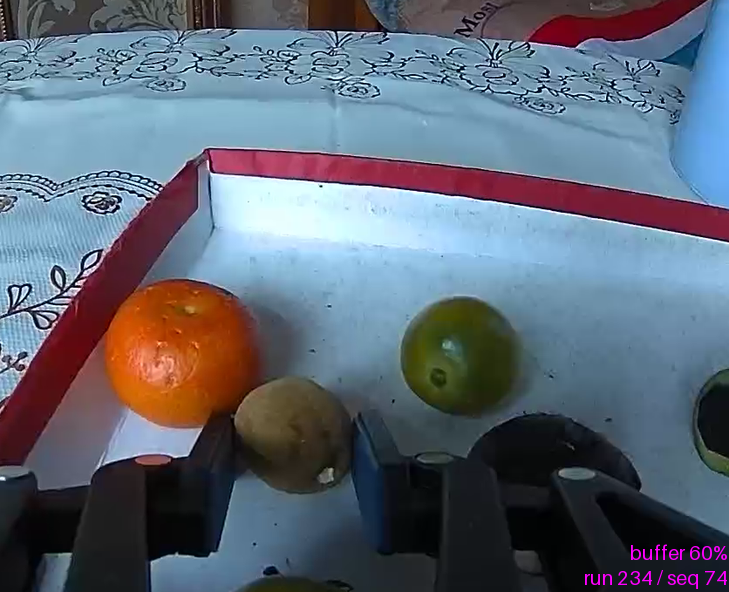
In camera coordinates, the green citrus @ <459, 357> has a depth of 17 centimeters.
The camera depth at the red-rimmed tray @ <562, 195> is 23 centimeters.
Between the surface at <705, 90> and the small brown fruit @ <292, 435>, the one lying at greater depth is the surface at <705, 90>.
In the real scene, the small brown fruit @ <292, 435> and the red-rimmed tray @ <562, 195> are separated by 15 centimeters, point to point.
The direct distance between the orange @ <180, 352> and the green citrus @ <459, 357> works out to 7 centimeters.
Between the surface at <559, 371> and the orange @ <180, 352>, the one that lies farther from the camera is the surface at <559, 371>.
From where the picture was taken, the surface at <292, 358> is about 20 centimeters away.
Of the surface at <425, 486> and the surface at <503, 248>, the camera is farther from the surface at <503, 248>.
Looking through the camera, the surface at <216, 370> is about 16 centimeters away.
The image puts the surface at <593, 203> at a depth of 23 centimeters.
